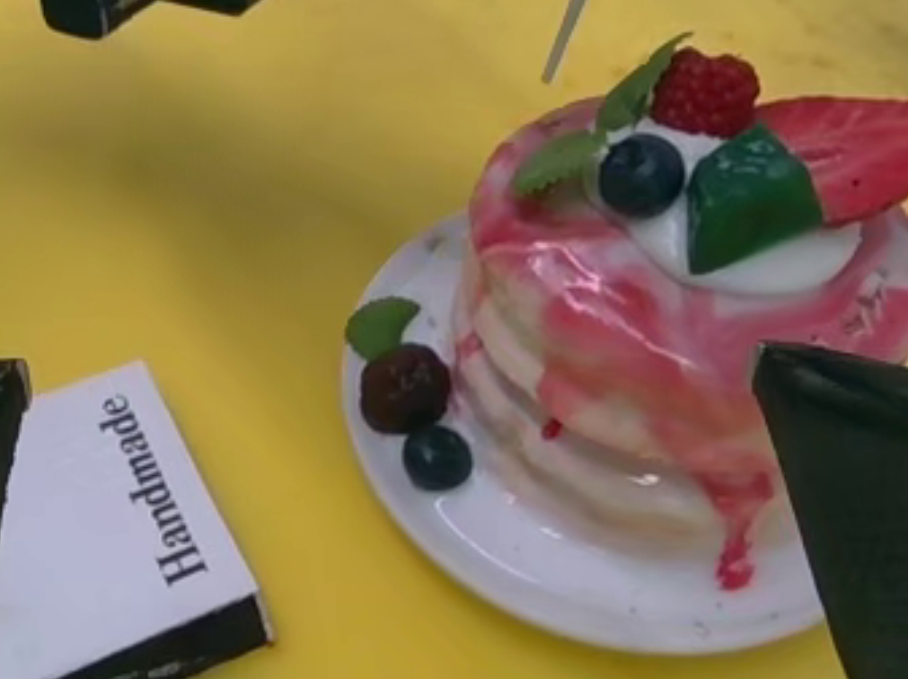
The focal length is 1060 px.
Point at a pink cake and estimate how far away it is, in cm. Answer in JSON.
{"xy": [612, 327], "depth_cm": 17.3}
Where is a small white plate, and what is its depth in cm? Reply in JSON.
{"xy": [602, 596], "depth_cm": 19.9}
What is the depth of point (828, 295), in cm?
17.2
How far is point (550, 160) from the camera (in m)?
0.182
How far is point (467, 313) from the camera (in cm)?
20.7
